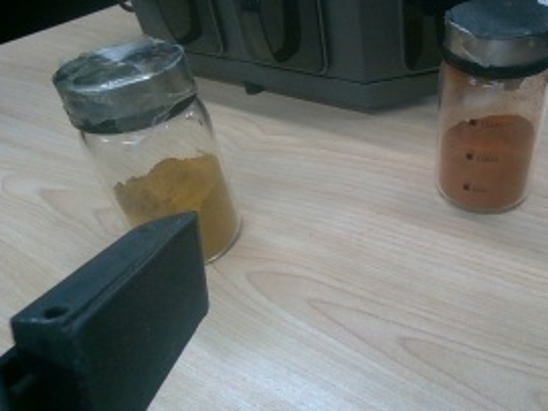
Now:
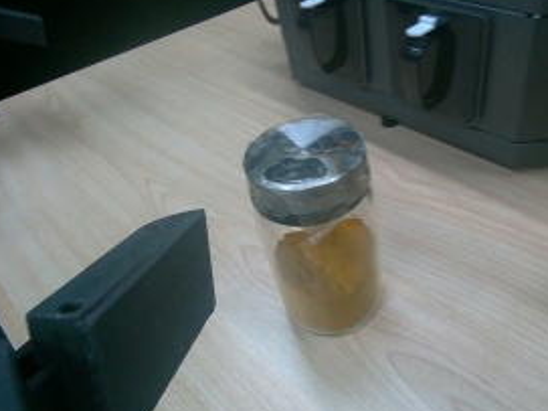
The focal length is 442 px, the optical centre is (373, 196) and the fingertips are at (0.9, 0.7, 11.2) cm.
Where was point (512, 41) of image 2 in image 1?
out of view
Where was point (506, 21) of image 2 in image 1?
out of view
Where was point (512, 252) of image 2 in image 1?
[370, 175]
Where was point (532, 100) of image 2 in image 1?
[373, 37]
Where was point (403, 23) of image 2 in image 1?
out of view
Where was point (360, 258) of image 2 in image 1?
[207, 183]
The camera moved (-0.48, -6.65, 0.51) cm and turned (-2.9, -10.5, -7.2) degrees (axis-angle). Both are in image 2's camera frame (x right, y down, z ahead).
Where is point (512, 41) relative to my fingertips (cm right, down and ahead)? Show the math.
Same point in image 1: out of view, so can't triangulate
Depth ≈ 26.3 cm
Right of the camera = (x - centre x) * depth / focal length = (512 - 373) * 26.3 / 442 = 8.3 cm
Down from the camera = (y - centre y) * depth / focal length = (41 - 196) * 26.3 / 442 = -9.2 cm
From the fingertips = (right, down, depth) - fingertips = (8.3, -9.2, 26.3) - (0.9, 0.7, 11.2) = (7.4, -9.9, 15.1) cm
Between the fingers? no
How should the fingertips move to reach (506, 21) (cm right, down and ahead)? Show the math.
Same point in image 1: out of view, so can't triangulate
Depth ≈ 25.9 cm
Right of the camera = (x - centre x) * depth / focal length = (506 - 373) * 25.9 / 442 = 7.8 cm
Down from the camera = (y - centre y) * depth / focal length = (21 - 196) * 25.9 / 442 = -10.3 cm
From the fingertips = (right, down, depth) - fingertips = (7.8, -10.3, 25.9) - (0.9, 0.7, 11.2) = (6.9, -11.0, 14.7) cm
Between the fingers? no
